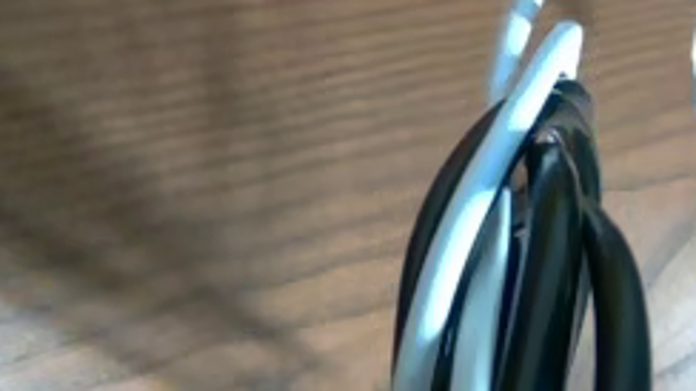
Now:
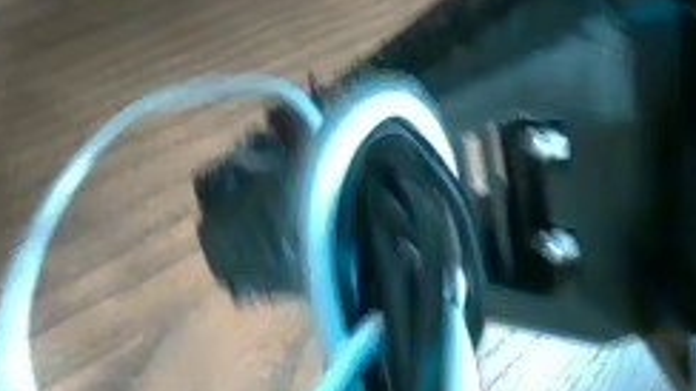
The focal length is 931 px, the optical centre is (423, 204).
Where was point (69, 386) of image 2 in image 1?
hidden
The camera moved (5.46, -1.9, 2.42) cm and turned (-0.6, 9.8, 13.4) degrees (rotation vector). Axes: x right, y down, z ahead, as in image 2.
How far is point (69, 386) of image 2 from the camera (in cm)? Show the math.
Match in image 1: hidden, so can't triangulate
Depth by eye ≈ 22.2 cm
